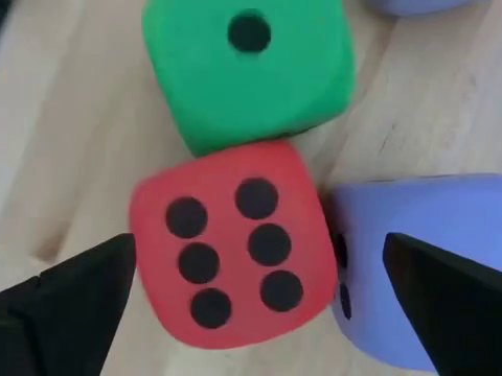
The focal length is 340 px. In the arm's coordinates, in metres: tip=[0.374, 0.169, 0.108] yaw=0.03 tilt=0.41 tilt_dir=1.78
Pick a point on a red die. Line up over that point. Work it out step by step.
Red die: at (230, 245)
Spot straight below the gripper: (258, 240)
Gap right in the image ~ -0.011 m
Gap up in the image ~ -0.002 m
Image right, in the arm's axes = (cos(yaw), sin(yaw)) = (cos(0.03), sin(0.03)) = (1.000, 0.030)
Image up, in the arm's axes = (-sin(yaw), cos(yaw)) = (-0.030, 1.000)
Move = gap right * image right + gap up * image up = -0.011 * (1.000, 0.030) + (-0.002) * (-0.030, 1.000) = (-0.011, -0.002) m
Target = tip + move = (0.374, 0.169) + (-0.011, -0.002) = (0.363, 0.167) m
Length of the move = sqrt((-0.011)**2 + (-0.002)**2) = 0.011 m
Lined up before moving (within 0.02 m)? 0.011 < 0.02, so yes
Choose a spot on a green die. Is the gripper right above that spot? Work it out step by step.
Green die: at (246, 67)
Spot straight below the gripper: (258, 240)
Gap right in the image ~ -0.004 m
Gap up in the image ~ 0.067 m
Image right, in the arm's axes = (cos(yaw), sin(yaw)) = (cos(0.03), sin(0.03)) = (1.000, 0.030)
Image up, in the arm's axes = (-sin(yaw), cos(yaw)) = (-0.030, 1.000)
Move = gap right * image right + gap up * image up = -0.004 * (1.000, 0.030) + 0.067 * (-0.030, 1.000) = (-0.006, 0.067) m
Target = tip + move = (0.374, 0.169) + (-0.006, 0.067) = (0.368, 0.236) m
Length of the move = sqrt((-0.006)**2 + 0.067**2) = 0.067 m
Lined up (within 0.02 m)? 0.067 >= 0.02, so no
